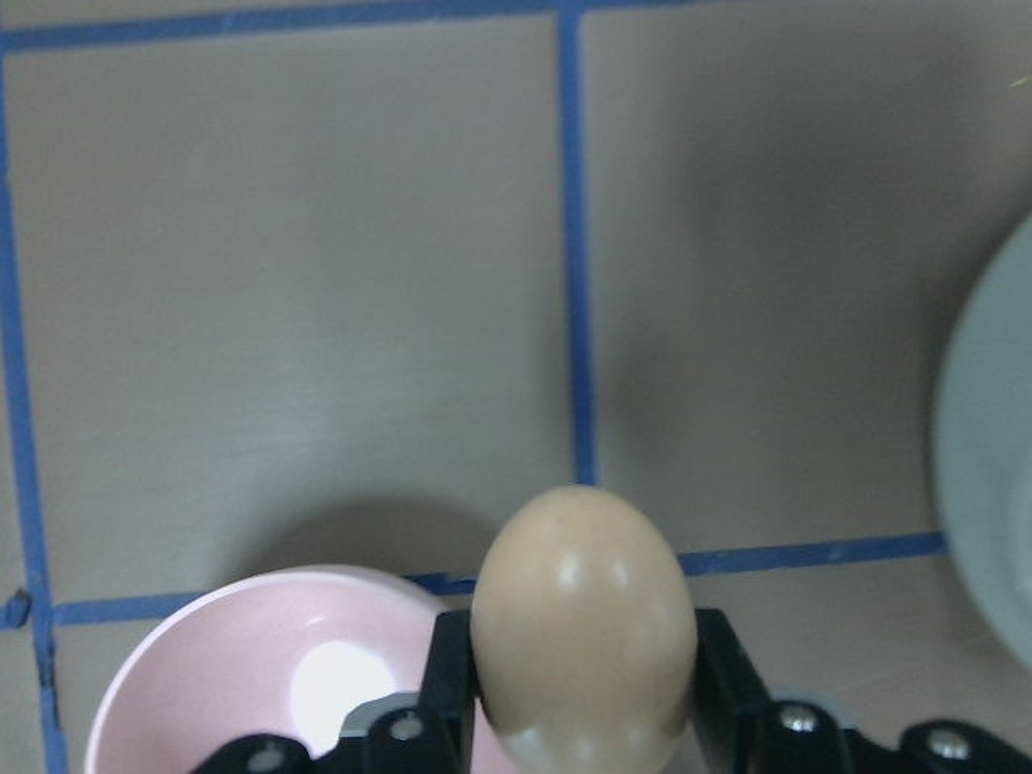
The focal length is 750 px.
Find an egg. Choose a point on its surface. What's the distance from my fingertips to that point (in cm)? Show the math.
Where the fingertips would meet: pixel (578, 658), depth ~ 16.0 cm
Egg: pixel (582, 616), depth ~ 13.4 cm
Forward = object depth - fingertip depth = 13.4 - 16.0 = -2.6 cm
Right of the fingertips ~ -0.1 cm
Down from the fingertips ~ -1.7 cm
Total distance = sqrt(forward**2 + right**2 + down**2) = sqrt((-2.6)**2 + (-0.1)**2 + (-1.7)**2) = 3.1 cm
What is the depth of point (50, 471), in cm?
31.8
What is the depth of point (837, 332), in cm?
31.9
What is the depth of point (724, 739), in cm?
12.8
